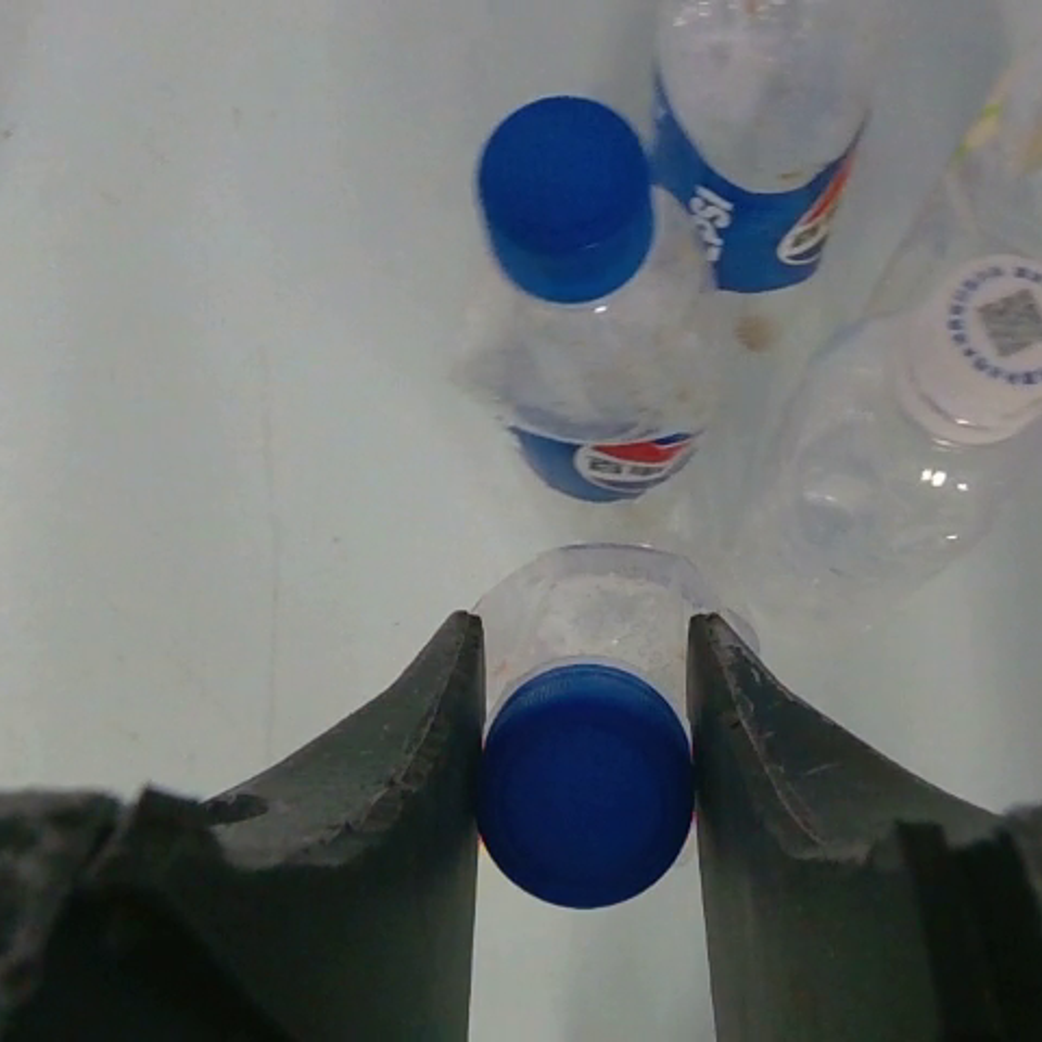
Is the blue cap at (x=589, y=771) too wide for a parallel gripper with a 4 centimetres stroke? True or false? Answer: False.
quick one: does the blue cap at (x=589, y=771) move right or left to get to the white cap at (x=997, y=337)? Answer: Right.
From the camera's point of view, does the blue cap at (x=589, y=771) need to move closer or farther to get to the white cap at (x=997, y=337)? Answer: Farther.
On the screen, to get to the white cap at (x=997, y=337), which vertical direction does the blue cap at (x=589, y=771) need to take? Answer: Up.
